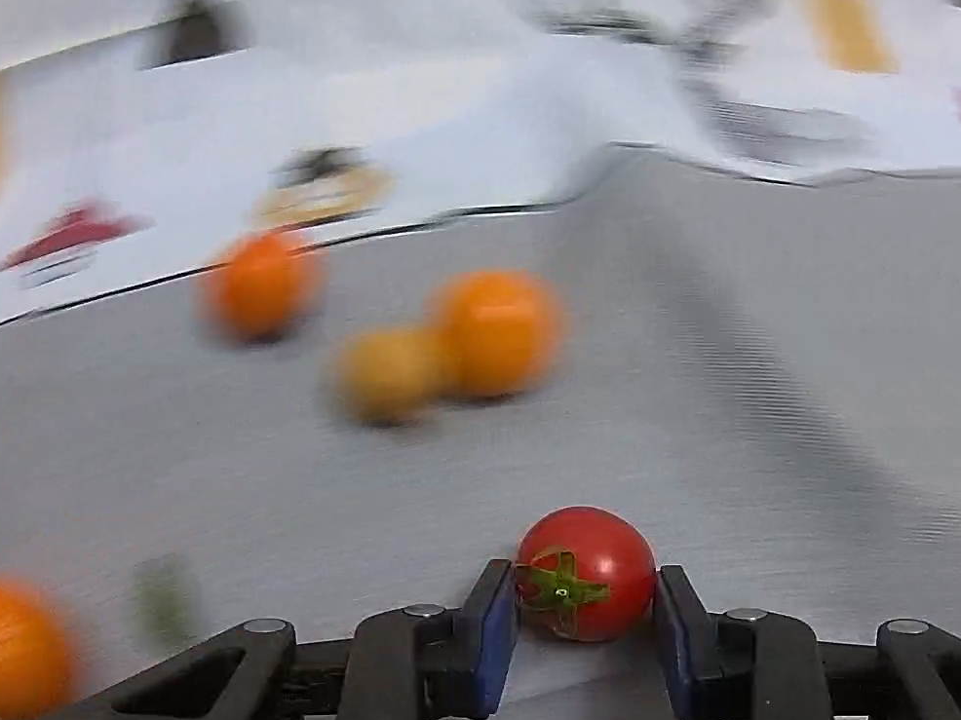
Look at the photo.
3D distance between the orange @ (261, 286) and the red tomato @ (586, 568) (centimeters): 15.7
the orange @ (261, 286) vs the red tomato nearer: red tomato
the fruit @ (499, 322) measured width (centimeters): 3.6
